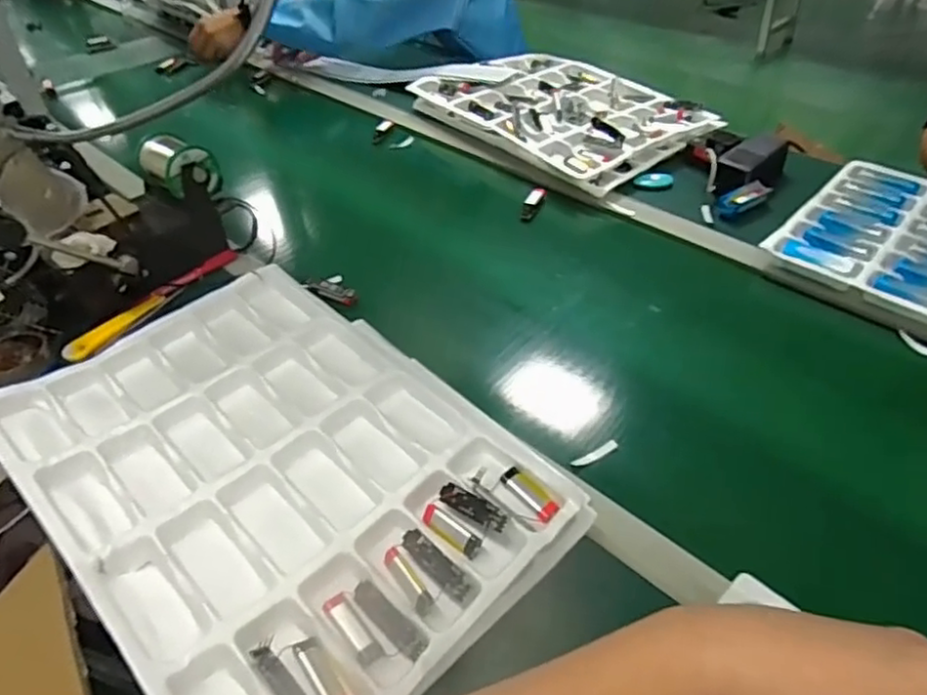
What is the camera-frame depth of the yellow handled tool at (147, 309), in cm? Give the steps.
Opposite edges: (64, 358), (238, 254)
True size across the line of sight ≈ 24.0 cm
Apparent size = √((238 − 64)² + (358 − 254)²) = 203 px
Focal length ≈ 650 px
Depth = focal length × true size ÷ apparent size = 650 × 24.0 ÷ 203 = 76.8 cm
